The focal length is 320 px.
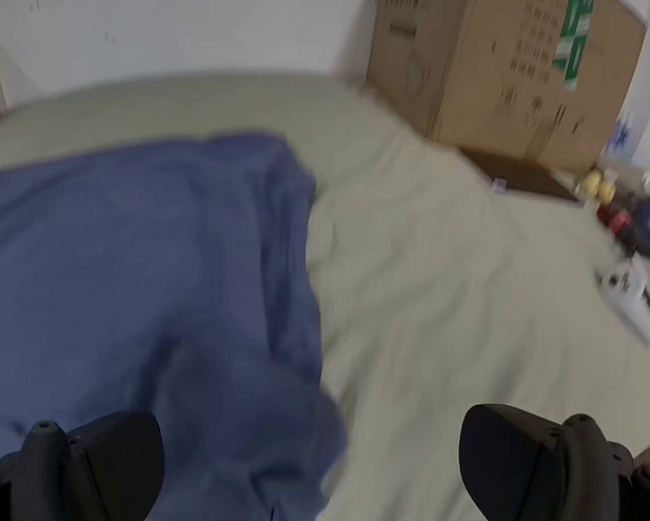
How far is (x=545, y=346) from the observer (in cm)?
26.0

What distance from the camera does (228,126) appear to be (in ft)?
1.663

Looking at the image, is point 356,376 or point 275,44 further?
point 275,44

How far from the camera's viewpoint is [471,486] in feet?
0.251

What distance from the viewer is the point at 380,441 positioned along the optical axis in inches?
7.43

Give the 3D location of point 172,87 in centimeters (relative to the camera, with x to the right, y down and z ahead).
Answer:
(-39.5, -45.3, 68.4)

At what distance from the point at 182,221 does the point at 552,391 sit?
15.47 inches

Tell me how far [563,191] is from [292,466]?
712mm

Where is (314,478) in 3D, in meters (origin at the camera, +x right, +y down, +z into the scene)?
(-0.005, 0.131, 0.161)

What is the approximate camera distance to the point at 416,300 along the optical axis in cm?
28.3

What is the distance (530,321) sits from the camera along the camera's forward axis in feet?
0.921

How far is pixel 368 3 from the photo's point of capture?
82.8cm

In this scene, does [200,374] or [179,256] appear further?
[179,256]

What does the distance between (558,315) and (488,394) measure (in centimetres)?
15.6

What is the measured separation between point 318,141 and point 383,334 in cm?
36.0

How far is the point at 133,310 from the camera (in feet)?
0.741

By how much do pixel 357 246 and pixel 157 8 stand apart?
1.081 meters

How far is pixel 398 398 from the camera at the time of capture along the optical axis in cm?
21.3

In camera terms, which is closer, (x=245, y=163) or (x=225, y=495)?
(x=225, y=495)

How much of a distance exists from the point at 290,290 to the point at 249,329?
50 millimetres

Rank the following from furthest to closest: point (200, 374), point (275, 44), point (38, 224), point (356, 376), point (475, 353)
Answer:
point (275, 44) → point (38, 224) → point (475, 353) → point (356, 376) → point (200, 374)

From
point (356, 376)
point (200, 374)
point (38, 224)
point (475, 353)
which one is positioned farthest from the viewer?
point (38, 224)

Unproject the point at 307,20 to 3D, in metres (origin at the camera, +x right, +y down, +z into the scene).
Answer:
(-0.054, -0.796, 0.855)
